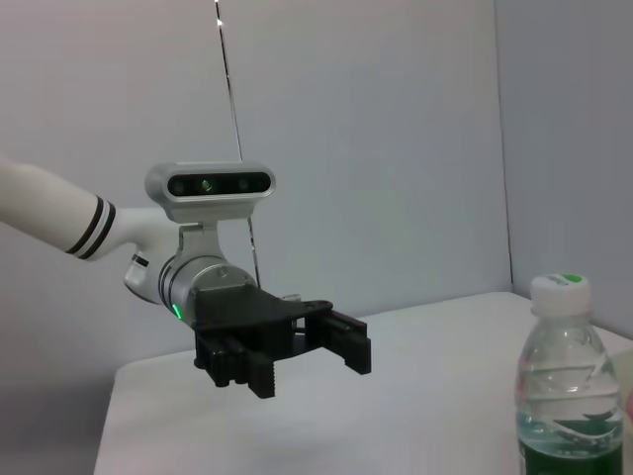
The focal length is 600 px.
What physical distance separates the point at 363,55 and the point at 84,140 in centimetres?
39.1

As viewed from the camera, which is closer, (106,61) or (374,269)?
(106,61)

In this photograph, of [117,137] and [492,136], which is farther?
[492,136]

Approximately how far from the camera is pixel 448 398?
2.015 feet

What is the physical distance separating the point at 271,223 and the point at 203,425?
331mm

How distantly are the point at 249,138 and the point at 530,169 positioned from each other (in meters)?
0.400

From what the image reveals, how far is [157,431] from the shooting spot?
2.023 feet

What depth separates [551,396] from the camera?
0.346m

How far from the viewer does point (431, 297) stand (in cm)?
94.0

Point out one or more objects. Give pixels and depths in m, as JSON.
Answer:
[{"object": "bottle", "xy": [562, 396], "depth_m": 0.344}]

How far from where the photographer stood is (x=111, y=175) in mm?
787

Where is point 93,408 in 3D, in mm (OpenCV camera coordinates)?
(-318, 234, 836)

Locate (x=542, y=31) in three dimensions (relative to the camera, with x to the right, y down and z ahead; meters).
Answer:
(0.281, -0.266, 0.774)

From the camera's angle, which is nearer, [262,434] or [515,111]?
[262,434]

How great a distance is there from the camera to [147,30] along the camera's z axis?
2.512ft

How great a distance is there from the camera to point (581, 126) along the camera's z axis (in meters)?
0.732

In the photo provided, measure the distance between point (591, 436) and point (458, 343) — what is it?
42.3 centimetres

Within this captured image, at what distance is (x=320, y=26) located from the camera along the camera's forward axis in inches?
32.45
